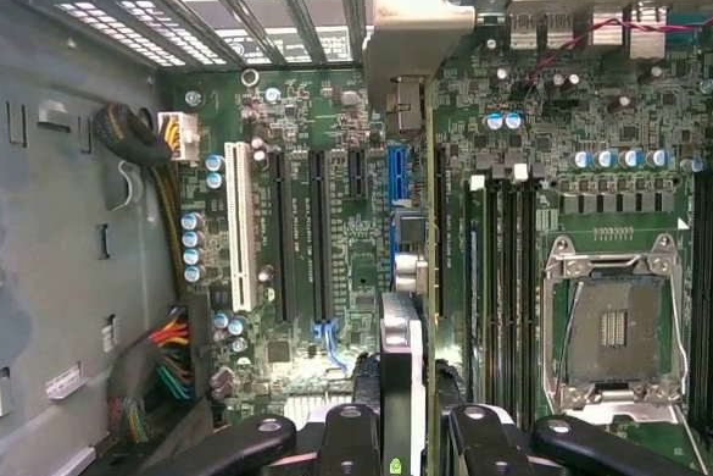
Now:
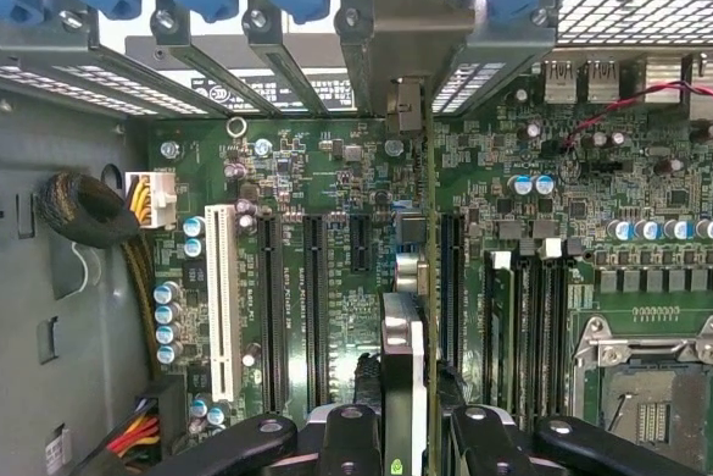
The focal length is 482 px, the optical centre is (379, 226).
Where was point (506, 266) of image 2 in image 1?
[481, 187]
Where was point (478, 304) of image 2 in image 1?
[460, 227]
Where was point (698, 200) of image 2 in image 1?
[647, 134]
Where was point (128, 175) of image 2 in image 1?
[160, 114]
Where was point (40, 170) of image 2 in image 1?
[95, 101]
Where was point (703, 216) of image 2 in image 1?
[651, 148]
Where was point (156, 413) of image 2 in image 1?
[186, 319]
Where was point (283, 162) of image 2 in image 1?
[290, 108]
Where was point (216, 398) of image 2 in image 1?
[236, 308]
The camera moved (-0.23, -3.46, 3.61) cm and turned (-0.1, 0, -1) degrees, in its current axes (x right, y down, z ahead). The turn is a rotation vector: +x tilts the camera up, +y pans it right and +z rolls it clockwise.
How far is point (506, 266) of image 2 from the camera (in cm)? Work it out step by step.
Match in image 1: (481, 187)
Lens distortion: small
Corrected for the turn = (481, 187) rotated by (0.1, 0, 1) degrees = (482, 188)
Shift in y = 188 - 266 = -78 px
Pixels from centre = 188 - 226 = -38 px
Depth = (focal length × move down - pixels from centre × move ahead) / shift = (482 × (-3.46) - (-38) × 3.61) / (-78) = (-1667.72 - (-137.18)) / (-78) = -1530.54 / (-78) = 19.6 cm
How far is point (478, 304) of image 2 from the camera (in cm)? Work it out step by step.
Match in image 1: (460, 227)
Lens distortion: small
Corrected for the turn = (460, 227) rotated by (0.1, 0, 1) degrees = (460, 228)
Shift in y = 228 - 304 = -76 px
Pixels from centre = 228 - 226 = 2 px
Depth = (focal length × move down - pixels from centre × move ahead) / shift = (482 × (-3.46) - 2 × 3.61) / (-76) = (-1667.72 - 7.22) / (-76) = -1674.94 / (-76) = 22.0 cm
